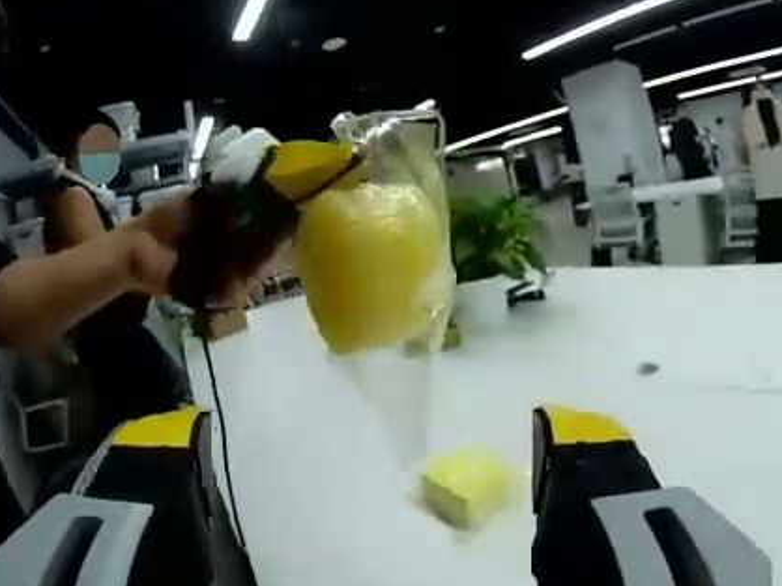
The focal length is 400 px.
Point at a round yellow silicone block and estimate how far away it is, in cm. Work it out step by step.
Pixel: (369, 238)
Endpoints: (357, 187), (390, 343)
Size in the image = √((390 - 357)² + (343 - 187)²) = 159 px
Physical size ≈ 6.7 cm
Depth = focal length · physical size / size in the image = 400 · 6.7 / 159 = 16.9 cm
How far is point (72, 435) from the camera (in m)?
1.335
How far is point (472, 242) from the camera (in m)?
0.820
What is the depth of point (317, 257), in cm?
16.9
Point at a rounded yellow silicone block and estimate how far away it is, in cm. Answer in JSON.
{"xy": [464, 482], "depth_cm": 33.9}
